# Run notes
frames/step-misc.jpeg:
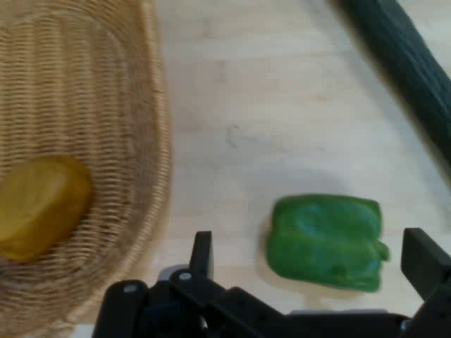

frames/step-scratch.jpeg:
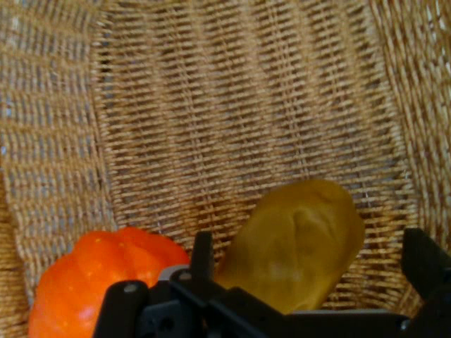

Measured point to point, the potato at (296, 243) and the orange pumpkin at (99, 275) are 3.5 inches apart.
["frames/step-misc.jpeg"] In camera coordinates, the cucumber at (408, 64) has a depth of 13.8 inches.
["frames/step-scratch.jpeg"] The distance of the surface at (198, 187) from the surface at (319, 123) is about 3.1 inches.
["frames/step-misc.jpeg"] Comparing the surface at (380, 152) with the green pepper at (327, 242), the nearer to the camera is the green pepper at (327, 242).
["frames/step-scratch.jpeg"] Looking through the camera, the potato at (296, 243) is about 7.3 inches away.
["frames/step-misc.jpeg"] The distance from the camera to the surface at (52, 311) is 12.4 inches.
